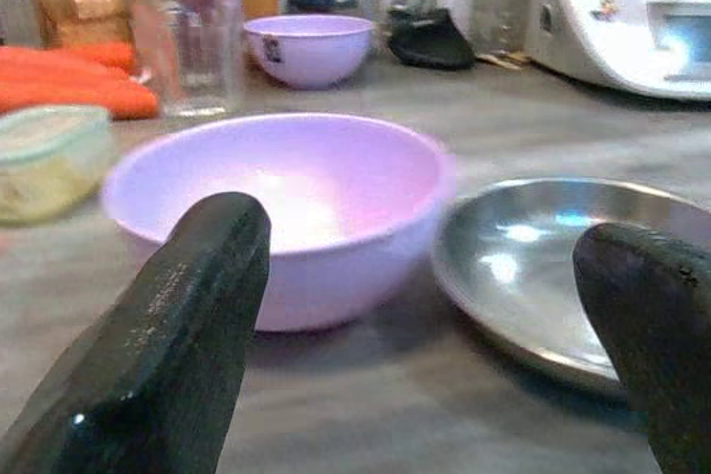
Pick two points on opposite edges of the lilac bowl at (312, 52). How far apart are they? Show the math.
True span ≈ 12.0 cm
Edges: (252, 52), (368, 52)
Span in the image = 368 - 252 = 116 px
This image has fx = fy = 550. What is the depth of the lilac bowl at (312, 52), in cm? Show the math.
Depth = focal length × true span / span in the image = 550 × 12.0 / 116 = 56.9 cm
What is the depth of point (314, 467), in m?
0.17
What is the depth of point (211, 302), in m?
0.07
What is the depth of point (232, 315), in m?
0.08
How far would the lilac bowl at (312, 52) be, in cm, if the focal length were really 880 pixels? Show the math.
Depth = focal length × true span / span in the image = 880 × 12.0 / 116 = 91.0 cm
